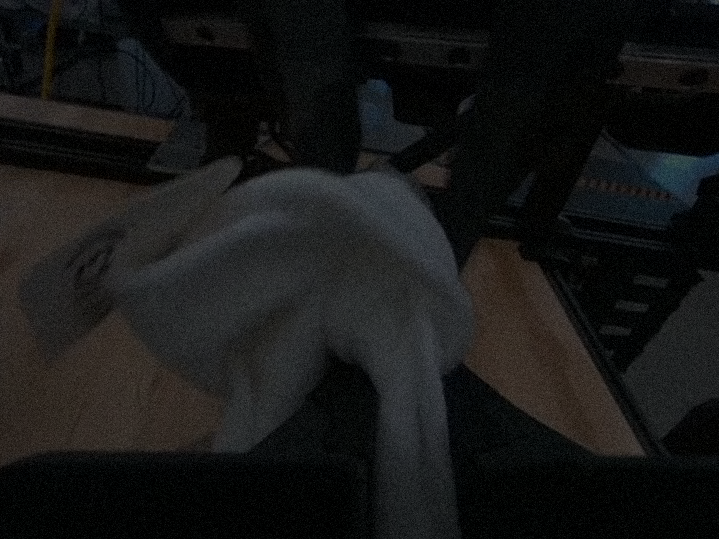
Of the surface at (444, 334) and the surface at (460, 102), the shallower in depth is the surface at (444, 334).
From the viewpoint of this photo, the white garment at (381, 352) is 8.5 centimetres away.
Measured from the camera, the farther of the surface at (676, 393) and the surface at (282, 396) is the surface at (676, 393).
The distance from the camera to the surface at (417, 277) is 9.1 centimetres.
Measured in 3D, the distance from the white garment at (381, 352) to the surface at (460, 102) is 11.2 centimetres.
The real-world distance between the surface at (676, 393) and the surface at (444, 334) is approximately 170.6 centimetres.
